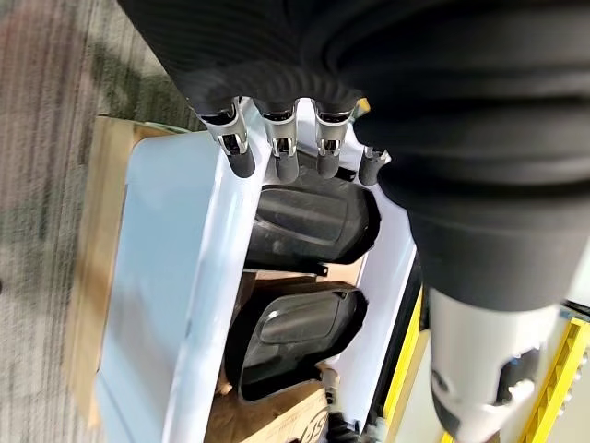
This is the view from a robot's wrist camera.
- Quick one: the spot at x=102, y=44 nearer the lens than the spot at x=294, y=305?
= no
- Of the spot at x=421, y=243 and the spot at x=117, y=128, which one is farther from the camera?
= spot at x=117, y=128
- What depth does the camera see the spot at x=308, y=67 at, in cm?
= 7.0
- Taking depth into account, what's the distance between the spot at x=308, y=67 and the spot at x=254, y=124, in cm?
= 12.2
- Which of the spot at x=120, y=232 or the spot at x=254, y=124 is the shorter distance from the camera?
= spot at x=254, y=124
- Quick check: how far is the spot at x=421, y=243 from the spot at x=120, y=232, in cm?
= 44.5
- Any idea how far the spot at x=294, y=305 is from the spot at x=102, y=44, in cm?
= 53.5
